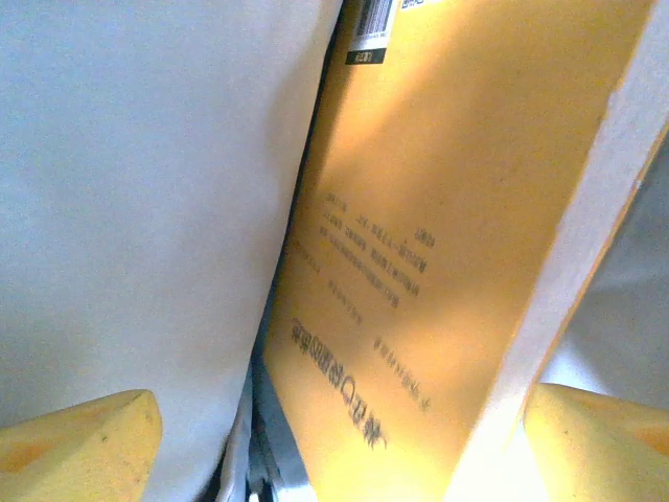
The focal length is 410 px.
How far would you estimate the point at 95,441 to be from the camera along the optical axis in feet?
0.230

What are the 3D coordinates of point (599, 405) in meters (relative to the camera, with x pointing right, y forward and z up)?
(0.050, 0.077, -0.029)

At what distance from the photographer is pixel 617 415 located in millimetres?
73

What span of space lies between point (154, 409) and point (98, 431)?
21 millimetres

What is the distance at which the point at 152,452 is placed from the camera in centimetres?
9.0

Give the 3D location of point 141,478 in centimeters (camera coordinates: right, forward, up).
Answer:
(-4.2, 8.6, -4.9)

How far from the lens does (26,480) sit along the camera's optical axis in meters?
0.057

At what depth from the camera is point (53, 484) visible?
0.061 m

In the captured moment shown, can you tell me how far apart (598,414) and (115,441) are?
8.9cm

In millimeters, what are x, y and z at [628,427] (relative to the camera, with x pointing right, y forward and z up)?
(50, 69, -30)

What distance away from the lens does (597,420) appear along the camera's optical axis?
7.1 cm

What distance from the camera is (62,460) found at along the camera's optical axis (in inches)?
2.46

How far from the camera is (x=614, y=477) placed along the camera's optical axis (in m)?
0.066

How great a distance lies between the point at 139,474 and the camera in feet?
0.279
